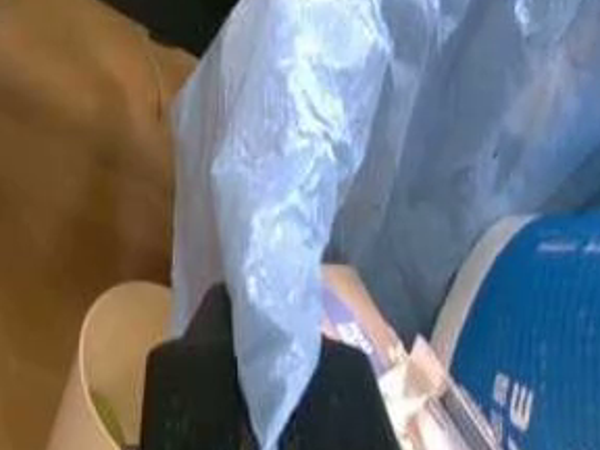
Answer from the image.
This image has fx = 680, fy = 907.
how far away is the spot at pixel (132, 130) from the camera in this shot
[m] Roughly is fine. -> It's roughly 1.4m from the lens.
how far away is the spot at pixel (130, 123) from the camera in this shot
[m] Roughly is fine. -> It's roughly 1.4m from the lens.
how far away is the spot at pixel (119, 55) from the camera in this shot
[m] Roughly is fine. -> It's roughly 1.5m from the lens.
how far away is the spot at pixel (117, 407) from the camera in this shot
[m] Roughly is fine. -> It's roughly 0.9m from the lens.
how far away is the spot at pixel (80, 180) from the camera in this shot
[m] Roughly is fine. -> It's roughly 1.2m from the lens.
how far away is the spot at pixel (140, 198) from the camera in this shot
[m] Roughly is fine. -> It's roughly 1.3m from the lens.
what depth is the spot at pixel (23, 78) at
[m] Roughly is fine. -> 1.3m from the camera.
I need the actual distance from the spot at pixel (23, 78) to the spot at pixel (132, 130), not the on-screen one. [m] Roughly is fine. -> The distance is about 0.2m.
